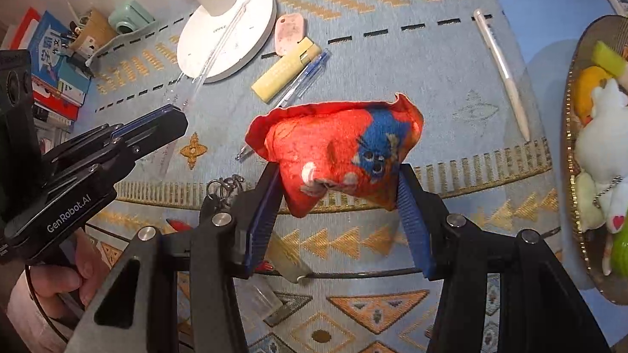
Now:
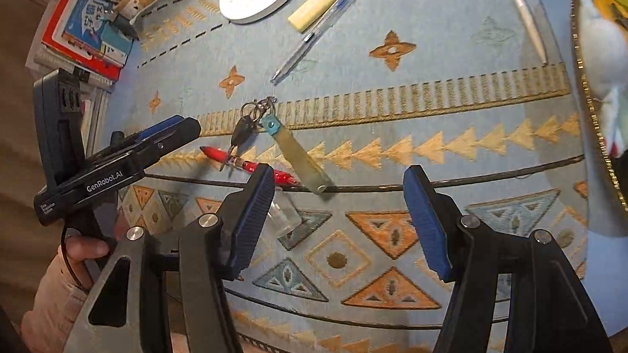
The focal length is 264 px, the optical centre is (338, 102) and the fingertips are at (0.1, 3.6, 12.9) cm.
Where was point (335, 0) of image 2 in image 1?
[304, 67]
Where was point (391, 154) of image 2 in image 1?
[369, 242]
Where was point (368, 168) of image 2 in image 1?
[345, 256]
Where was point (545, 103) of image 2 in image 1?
[525, 182]
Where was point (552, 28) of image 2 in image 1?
[537, 102]
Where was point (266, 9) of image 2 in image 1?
[227, 70]
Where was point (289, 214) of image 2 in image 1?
[269, 296]
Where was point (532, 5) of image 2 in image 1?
[518, 75]
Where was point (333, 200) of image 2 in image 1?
[311, 285]
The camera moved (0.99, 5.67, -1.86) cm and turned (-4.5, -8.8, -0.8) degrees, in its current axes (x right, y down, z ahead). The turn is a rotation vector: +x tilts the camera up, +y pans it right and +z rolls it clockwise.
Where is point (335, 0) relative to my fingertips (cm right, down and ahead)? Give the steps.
Same point in image 1: (304, 67)
Lens distortion: too large to triangulate
Depth ≈ 27.9 cm
Right of the camera ≈ -0.3 cm
Down from the camera ≈ -11.3 cm
Offset = (right, down, depth) - fingertips = (-0.3, -11.3, 27.9) - (0.1, 3.6, 12.9) = (-0.4, -14.9, 15.0) cm
Between the fingers? no
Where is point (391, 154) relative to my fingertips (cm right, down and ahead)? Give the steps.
Same point in image 1: (369, 242)
Lens distortion: too large to triangulate
Depth ≈ 21.3 cm
Right of the camera ≈ 4.4 cm
Down from the camera ≈ 4.3 cm
Offset = (right, down, depth) - fingertips = (4.4, 4.3, 21.3) - (0.1, 3.6, 12.9) = (4.3, 0.7, 8.4) cm
Between the fingers? no
